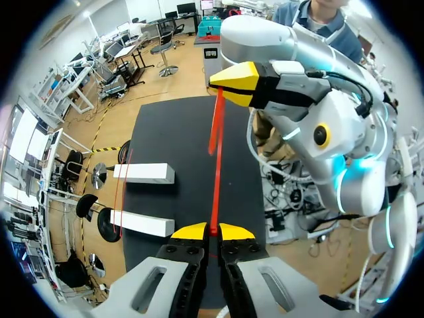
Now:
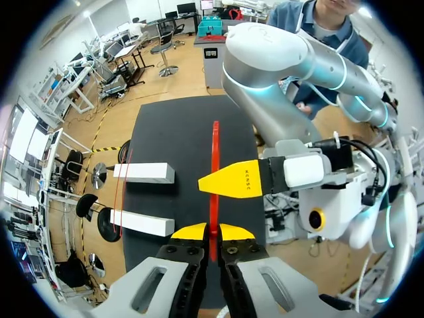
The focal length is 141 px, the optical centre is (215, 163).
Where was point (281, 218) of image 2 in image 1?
[281, 219]
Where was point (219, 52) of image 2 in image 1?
[219, 51]
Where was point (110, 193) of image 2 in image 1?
[110, 193]
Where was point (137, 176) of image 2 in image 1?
[137, 176]
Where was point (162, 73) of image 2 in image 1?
[162, 73]
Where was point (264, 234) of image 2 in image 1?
[264, 234]
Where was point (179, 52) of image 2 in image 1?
[179, 52]
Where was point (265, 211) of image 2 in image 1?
[266, 211]
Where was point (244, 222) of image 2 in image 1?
[244, 222]
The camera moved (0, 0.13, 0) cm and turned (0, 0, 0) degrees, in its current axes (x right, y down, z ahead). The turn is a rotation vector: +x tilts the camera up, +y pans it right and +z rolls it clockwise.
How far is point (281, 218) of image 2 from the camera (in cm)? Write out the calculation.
In image 1: (281, 219)
Lens distortion: too large to triangulate
Depth by eye ≈ 112.3 cm
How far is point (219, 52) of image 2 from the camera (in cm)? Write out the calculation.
In image 1: (219, 51)
Lens distortion: too large to triangulate
Depth by eye ≈ 124.9 cm
